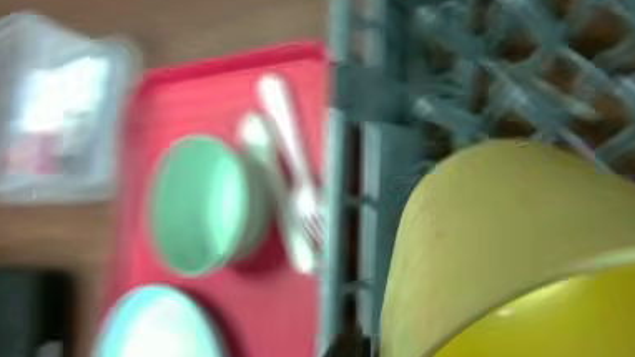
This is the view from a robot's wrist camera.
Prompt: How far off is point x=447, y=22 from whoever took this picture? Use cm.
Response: 37.3 cm

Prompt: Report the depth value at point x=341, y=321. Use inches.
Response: 12.4 in

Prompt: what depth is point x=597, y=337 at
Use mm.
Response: 133 mm

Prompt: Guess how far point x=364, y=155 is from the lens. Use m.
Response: 0.337 m

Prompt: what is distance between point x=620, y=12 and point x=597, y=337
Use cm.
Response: 24.6 cm

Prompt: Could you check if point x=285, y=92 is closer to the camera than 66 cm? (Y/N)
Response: Y

